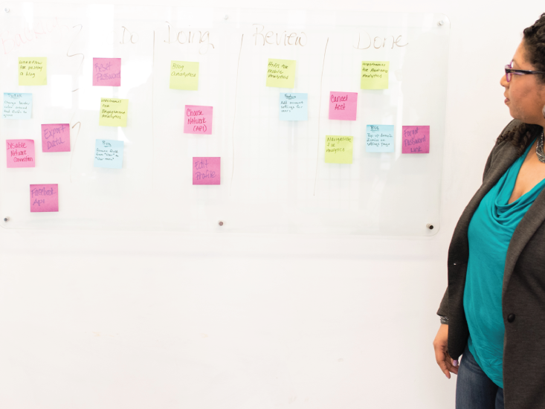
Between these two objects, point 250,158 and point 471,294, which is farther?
point 250,158

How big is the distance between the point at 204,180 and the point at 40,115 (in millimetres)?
504

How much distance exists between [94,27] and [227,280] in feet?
2.71

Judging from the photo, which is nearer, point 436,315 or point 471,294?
point 471,294

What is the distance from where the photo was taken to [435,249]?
173 cm

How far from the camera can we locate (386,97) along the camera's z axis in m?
1.66

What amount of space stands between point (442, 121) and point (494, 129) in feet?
0.50

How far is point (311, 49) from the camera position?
5.28 feet

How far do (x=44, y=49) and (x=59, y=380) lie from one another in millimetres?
971

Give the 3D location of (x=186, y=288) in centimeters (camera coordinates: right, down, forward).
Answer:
(-26, 25, 164)

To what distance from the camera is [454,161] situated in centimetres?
172

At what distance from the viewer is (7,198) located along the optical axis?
1.52m

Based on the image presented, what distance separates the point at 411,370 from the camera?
175cm

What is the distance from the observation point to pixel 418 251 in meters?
1.73

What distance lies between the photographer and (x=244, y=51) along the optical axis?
62.4 inches

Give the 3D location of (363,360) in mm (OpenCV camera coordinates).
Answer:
(268, 467, 1730)

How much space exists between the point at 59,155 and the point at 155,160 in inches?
10.9

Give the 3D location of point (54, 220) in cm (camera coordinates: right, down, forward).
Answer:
(-64, 5, 156)

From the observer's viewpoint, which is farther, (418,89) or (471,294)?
(418,89)

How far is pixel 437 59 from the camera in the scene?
167 cm

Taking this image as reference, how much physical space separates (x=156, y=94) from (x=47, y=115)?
1.05 feet
